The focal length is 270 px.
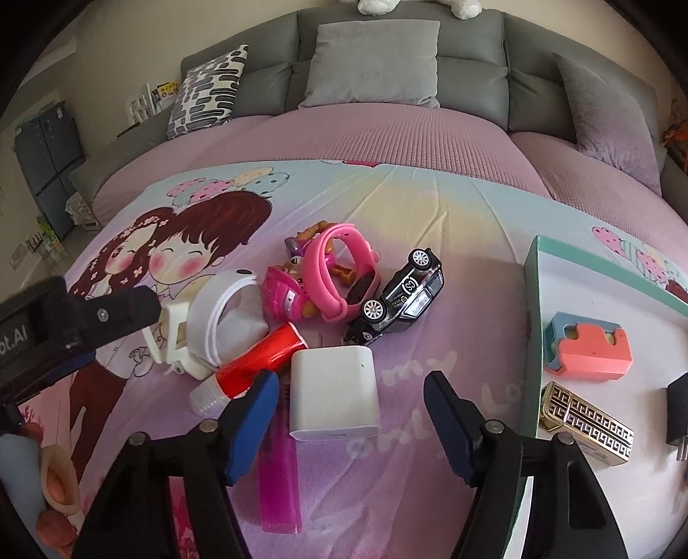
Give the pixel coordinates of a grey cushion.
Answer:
(373,64)

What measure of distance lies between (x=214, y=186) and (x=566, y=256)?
40.0cm

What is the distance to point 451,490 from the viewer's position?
0.317 feet

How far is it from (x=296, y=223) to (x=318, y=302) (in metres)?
0.113

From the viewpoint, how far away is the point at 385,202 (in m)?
0.233

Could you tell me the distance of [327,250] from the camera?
0.553ft

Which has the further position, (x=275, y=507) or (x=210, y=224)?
(x=210, y=224)

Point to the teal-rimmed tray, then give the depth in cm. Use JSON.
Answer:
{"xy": [531, 326], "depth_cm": 13.2}

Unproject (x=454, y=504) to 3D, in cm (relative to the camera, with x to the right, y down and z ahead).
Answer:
(5.0, 9.5, 9.2)

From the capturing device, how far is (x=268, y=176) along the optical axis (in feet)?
0.981

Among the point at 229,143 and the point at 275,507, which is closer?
the point at 275,507

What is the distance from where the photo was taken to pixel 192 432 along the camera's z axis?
0.067m

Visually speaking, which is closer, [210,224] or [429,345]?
[429,345]

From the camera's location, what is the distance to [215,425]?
7.0 cm

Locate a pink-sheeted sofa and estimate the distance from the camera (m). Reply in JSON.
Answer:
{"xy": [386, 133], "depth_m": 0.389}

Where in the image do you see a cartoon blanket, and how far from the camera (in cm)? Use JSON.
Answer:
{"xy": [409, 202], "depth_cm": 23.0}

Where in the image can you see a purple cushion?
[611, 115]

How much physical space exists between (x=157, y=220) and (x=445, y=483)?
1.278ft

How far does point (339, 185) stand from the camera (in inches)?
10.23

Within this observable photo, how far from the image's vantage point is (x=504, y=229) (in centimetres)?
19.9

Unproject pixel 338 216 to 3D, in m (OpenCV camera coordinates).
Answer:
(-0.009, -0.077, 0.224)

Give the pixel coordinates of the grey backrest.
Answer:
(469, 82)

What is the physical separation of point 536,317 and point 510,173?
1.034 ft
